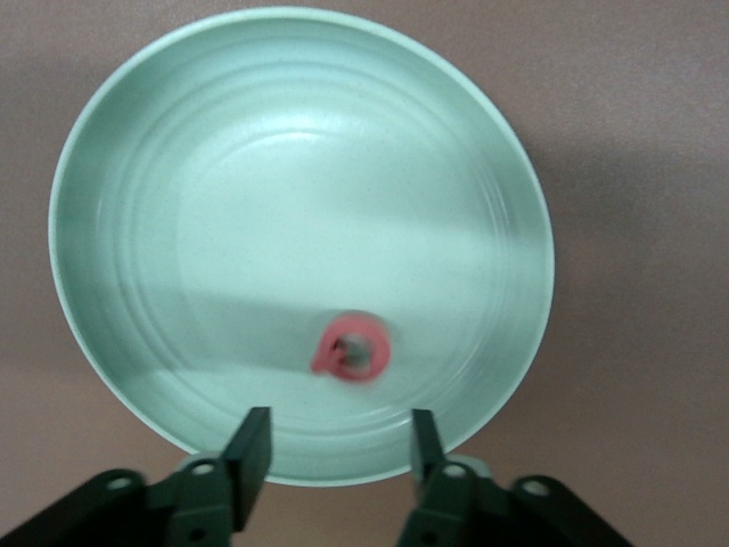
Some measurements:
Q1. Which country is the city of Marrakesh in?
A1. Morocco

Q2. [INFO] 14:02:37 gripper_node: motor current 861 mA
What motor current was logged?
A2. The logged motor current was 861 mA.

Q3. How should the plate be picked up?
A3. Grip its rim and keep it level.

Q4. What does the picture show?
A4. A small red ring-shaped object with a short tail lies on a round pale green plate, with two black gripper fingers at the bottom edge.

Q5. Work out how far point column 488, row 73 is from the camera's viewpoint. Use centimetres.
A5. 16.8 centimeters.

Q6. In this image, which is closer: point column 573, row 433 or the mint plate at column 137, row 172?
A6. the mint plate at column 137, row 172

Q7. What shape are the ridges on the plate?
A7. Circular

